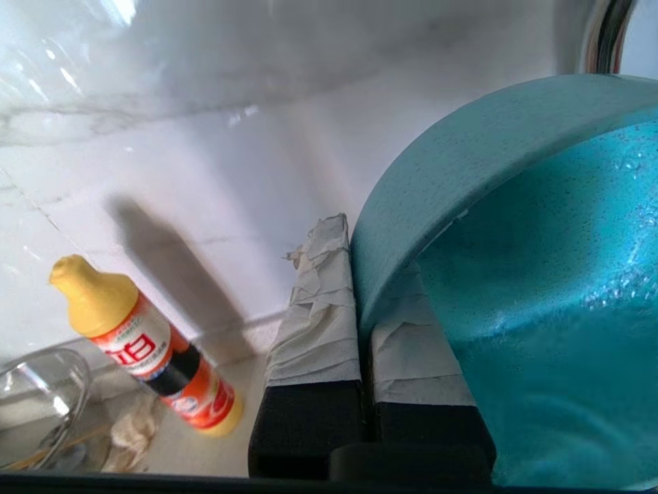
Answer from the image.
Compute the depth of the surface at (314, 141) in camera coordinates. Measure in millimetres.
Approx. 354 millimetres
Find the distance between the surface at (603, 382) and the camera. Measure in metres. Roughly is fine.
Approx. 0.16 metres
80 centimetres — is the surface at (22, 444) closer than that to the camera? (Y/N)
Y
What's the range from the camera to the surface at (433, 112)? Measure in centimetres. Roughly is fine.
Approx. 35 centimetres
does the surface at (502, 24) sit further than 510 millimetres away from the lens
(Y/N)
N
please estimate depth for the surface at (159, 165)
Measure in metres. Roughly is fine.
Approx. 0.35 metres
